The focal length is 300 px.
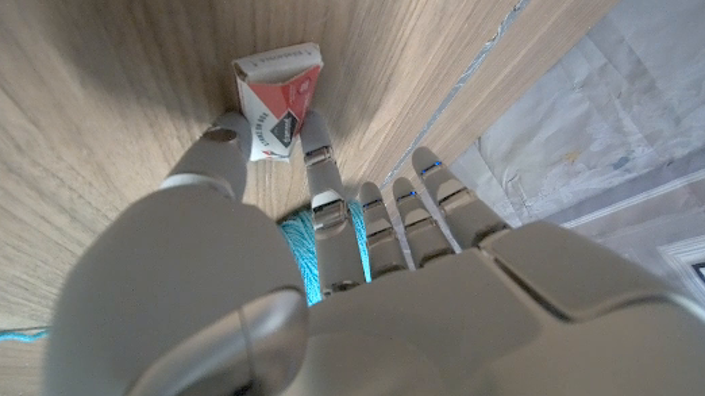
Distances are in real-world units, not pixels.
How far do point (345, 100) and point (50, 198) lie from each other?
0.474 feet

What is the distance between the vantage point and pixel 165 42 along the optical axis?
9.3 centimetres

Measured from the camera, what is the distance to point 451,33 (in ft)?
0.64

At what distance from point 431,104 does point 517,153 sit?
335mm

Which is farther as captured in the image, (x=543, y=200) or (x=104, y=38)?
(x=543, y=200)

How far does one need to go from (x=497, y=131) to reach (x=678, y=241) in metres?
0.28

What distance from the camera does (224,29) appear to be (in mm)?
102

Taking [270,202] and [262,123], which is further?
[270,202]

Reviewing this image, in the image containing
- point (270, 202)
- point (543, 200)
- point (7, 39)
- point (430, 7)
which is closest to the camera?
point (7, 39)

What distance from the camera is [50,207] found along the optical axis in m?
0.12

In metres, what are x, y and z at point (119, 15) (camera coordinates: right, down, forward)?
(-0.064, -0.046, 0.080)

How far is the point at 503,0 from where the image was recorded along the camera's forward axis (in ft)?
0.65

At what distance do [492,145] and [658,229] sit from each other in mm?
253

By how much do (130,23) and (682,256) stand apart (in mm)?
592

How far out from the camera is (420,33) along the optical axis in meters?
0.17

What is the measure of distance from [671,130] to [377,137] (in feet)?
1.23

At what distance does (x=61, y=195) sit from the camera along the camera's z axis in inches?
4.60

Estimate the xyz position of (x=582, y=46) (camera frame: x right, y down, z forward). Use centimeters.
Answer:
(31.2, -18.9, 41.3)

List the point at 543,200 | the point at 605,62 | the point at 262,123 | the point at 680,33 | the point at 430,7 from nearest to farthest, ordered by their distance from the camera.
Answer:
the point at 262,123, the point at 430,7, the point at 680,33, the point at 605,62, the point at 543,200

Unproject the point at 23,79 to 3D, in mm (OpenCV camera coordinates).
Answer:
(-89, -30, 79)

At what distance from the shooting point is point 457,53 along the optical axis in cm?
22.4

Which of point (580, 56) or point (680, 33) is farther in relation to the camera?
point (580, 56)

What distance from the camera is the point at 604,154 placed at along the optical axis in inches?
16.96
